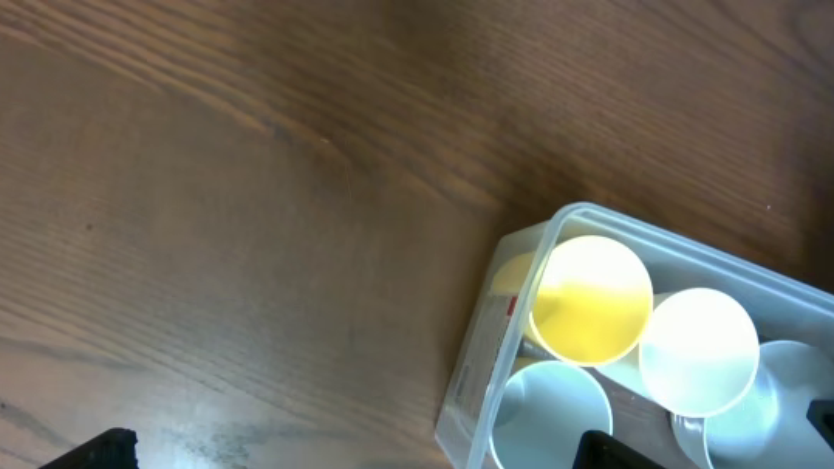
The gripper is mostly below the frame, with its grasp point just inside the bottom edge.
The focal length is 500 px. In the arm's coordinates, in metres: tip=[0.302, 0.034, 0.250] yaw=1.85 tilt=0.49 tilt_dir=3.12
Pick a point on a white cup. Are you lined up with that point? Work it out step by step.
White cup: pixel (755, 446)
Going straight down, the gripper lands at: (289, 333)
Gap right in the picture ≈ 0.351 m
Gap up in the picture ≈ -0.086 m
Picture right, in the arm's axes = (cos(yaw), sin(yaw)) = (cos(1.85), sin(1.85)) = (-0.276, 0.961)
Picture up, in the arm's axes = (-sin(yaw), cos(yaw)) = (-0.961, -0.276)
Move = gap right × picture right + gap up × picture up = 0.351 × (-0.276, 0.961) + (-0.086) × (-0.961, -0.276) = (-0.014, 0.361) m
Target = tip + move = (0.302, 0.034) + (-0.014, 0.361) = (0.288, 0.395) m
Length of the move = √((-0.014)² + 0.361²) = 0.361 m
Lined up (within 0.02 m)? 0.361 ≥ 0.02, so no
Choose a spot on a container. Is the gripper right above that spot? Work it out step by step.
Container: pixel (794, 310)
Going straight down, the gripper lands at: (289, 333)
Gap right in the picture ≈ 0.326 m
Gap up in the picture ≈ 0.019 m
Picture right, in the arm's axes = (cos(yaw), sin(yaw)) = (cos(1.85), sin(1.85)) = (-0.276, 0.961)
Picture up, in the arm's axes = (-sin(yaw), cos(yaw)) = (-0.961, -0.276)
Move = gap right × picture right + gap up × picture up = 0.326 × (-0.276, 0.961) + 0.019 × (-0.961, -0.276) = (-0.108, 0.308) m
Target = tip + move = (0.302, 0.034) + (-0.108, 0.308) = (0.194, 0.342) m
Length of the move = √((-0.108)² + 0.308²) = 0.326 m
Lined up (within 0.02 m)? 0.326 ≥ 0.02, so no
